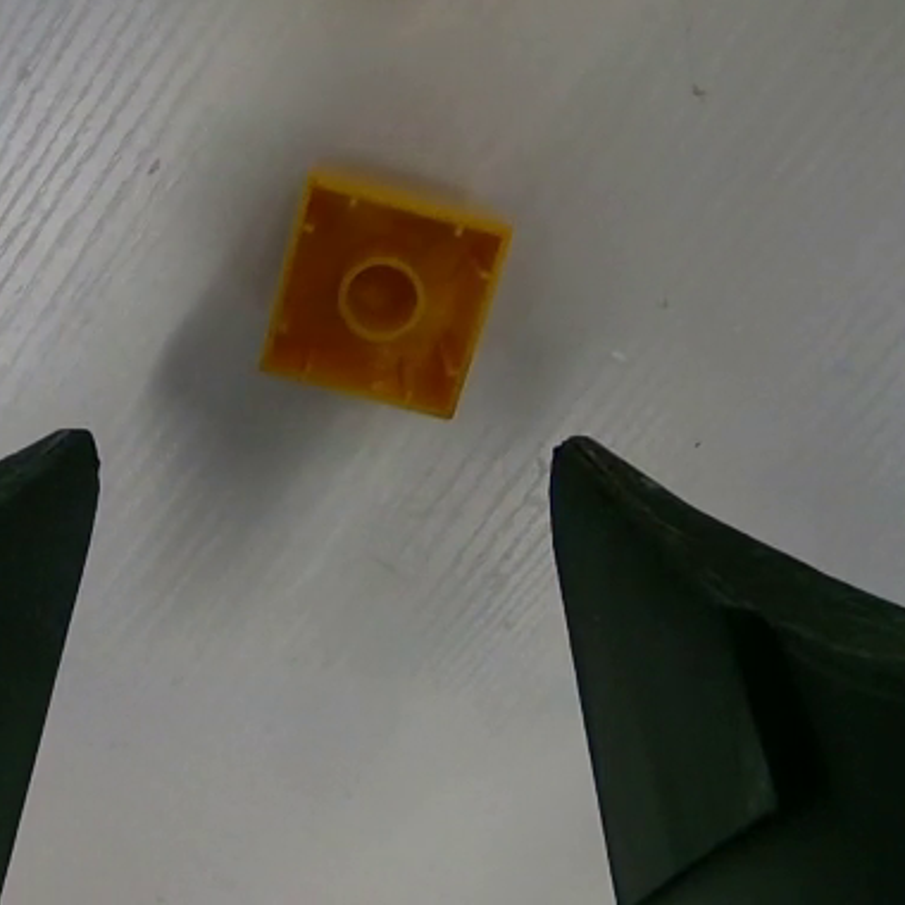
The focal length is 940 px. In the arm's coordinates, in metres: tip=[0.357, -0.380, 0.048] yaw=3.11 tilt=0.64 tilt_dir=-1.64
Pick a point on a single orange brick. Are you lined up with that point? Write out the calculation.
Single orange brick: pixel (384, 289)
Where the gripper would land if lowered straight down: (317, 418)
Error right in the image ≈ 0.011 m
Error up in the image ≈ 0.026 m
Image right, in the arm's axes = (cos(yaw), sin(yaw)) = (cos(3.11), sin(3.11)) = (-1.000, 0.032)
Image up, in the arm's axes = (-sin(yaw), cos(yaw)) = (-0.032, -1.000)
Move = error right × image right + error up × image up = 0.011 × (-1.000, 0.032) + 0.026 × (-0.032, -1.000) = (-0.012, -0.026) m
Goal = tip + move = (0.357, -0.380) + (-0.012, -0.026) = (0.345, -0.406) m
Length of the move = √((-0.012)² + (-0.026)²) = 0.029 m
Lined up (within 0.02 m)? 0.029 ≥ 0.02, so no
